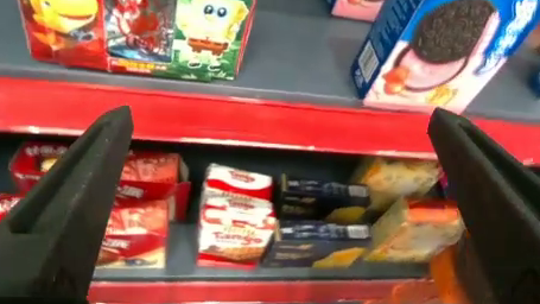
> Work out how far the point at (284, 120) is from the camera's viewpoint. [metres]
0.341
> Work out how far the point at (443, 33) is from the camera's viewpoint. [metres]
0.292
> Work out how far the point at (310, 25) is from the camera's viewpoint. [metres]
0.417
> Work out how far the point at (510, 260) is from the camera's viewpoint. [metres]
0.087
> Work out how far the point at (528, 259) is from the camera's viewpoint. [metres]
0.081
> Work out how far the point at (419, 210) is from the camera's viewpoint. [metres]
0.656
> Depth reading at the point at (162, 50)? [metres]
0.281
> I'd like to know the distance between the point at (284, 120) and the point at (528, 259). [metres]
0.268
